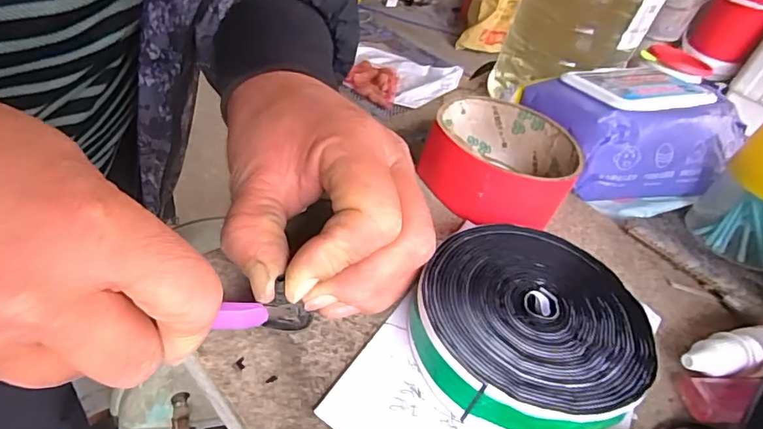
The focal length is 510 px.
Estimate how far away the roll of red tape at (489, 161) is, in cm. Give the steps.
Edge pixels: (428, 134), (570, 192)
Physical span ≈ 8.8 cm
Span in pixels = sqrt((570 - 428)^2 + (192 - 134)^2) = 153 px
Distance from the camera = focal length * physical span / span in pixels = 510 * 8.8 / 153 = 29.3 cm
